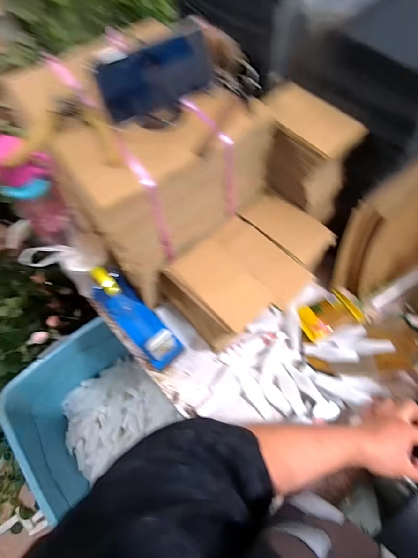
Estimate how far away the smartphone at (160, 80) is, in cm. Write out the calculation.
Edges: (101, 98), (211, 57)
Physical size parallel to the image plane ≈ 15.4 cm
Size in the image = √((211 − 101)² + (98 − 57)²) = 117 px
Focal length ≈ 320 px
Depth = focal length × physical size ÷ size in the image = 320 × 15.4 ÷ 117 = 42.1 cm
